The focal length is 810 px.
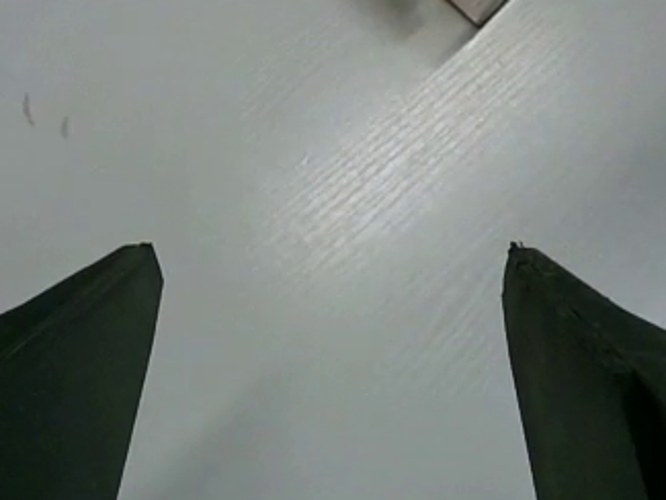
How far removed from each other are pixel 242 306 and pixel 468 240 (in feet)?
0.337

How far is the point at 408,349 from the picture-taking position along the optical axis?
34.8cm

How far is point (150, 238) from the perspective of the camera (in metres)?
0.337

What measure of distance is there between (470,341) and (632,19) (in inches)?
6.99

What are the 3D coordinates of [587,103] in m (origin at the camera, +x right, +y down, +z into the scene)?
(0.120, -0.069, 0.372)

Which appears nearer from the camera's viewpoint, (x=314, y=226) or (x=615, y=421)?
(x=615, y=421)

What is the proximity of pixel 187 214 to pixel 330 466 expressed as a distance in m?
0.119

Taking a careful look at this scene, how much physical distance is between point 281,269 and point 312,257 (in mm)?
14

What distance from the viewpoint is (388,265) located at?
35.0cm

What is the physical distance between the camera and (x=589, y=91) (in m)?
0.373

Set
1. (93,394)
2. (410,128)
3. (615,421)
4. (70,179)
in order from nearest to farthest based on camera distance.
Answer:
1. (615,421)
2. (93,394)
3. (70,179)
4. (410,128)

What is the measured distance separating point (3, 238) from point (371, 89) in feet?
0.549

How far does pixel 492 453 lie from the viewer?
13.74 inches

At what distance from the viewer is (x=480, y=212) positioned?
0.359 meters

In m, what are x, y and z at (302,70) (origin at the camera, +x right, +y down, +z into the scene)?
(-0.014, -0.080, 0.353)

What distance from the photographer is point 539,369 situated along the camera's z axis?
4.87 inches

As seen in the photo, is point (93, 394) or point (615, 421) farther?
point (93, 394)

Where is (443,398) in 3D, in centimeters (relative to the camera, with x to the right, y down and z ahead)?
(4.7, 6.3, 34.8)

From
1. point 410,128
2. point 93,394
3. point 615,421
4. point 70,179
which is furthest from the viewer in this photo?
point 410,128

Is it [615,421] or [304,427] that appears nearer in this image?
[615,421]

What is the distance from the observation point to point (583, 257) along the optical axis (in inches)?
14.33

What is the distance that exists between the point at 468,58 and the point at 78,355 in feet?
0.950

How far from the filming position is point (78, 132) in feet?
1.104
